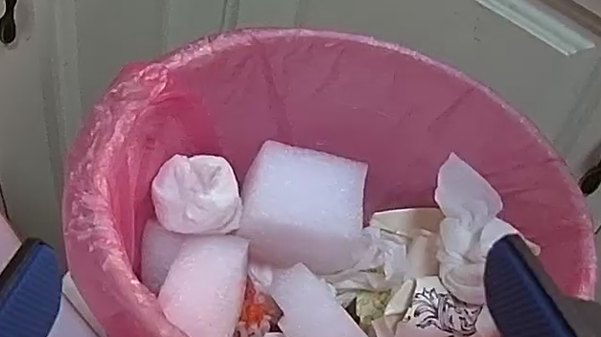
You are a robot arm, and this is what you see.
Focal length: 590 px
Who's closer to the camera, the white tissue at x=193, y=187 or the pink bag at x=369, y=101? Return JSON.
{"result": "white tissue"}
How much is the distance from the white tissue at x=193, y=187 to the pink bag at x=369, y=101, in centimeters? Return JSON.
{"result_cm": 12.4}
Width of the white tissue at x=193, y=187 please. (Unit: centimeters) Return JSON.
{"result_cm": 4.7}
